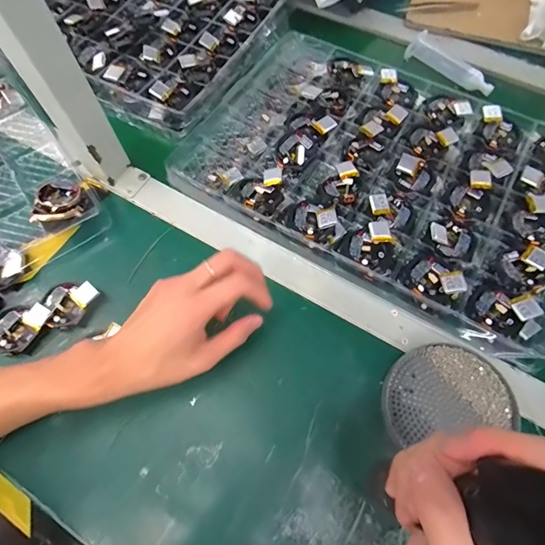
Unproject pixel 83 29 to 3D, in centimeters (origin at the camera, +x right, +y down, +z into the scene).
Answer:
(-28.0, -35.9, 52.9)

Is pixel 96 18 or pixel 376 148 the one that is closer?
pixel 376 148

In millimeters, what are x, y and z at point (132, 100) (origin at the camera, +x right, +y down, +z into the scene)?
(-189, -230, 481)

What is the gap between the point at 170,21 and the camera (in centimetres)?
52.9

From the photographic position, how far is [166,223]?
0.416 metres

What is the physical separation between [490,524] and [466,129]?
45.1cm

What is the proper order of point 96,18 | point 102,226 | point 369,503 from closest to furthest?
point 369,503
point 102,226
point 96,18

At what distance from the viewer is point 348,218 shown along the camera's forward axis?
0.394 metres

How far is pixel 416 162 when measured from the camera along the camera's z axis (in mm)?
421

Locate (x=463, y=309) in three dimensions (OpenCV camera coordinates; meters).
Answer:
(0.185, 0.036, 0.349)

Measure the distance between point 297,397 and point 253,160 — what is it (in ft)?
0.924

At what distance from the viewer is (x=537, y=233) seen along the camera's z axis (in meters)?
0.389

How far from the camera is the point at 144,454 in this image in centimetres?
32.0

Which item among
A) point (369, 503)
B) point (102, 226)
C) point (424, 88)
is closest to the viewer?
point (369, 503)

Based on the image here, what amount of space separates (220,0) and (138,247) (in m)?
0.442

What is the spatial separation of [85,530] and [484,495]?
1.005 feet

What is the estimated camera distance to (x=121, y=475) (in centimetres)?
31.2

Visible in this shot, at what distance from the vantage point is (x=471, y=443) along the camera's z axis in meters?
0.175

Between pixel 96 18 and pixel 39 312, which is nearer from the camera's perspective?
pixel 39 312

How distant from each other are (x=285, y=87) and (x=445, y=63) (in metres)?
0.242

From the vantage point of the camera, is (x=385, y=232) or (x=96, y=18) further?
(x=96, y=18)

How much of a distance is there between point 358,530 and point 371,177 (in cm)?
35.0

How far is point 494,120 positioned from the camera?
0.451 m
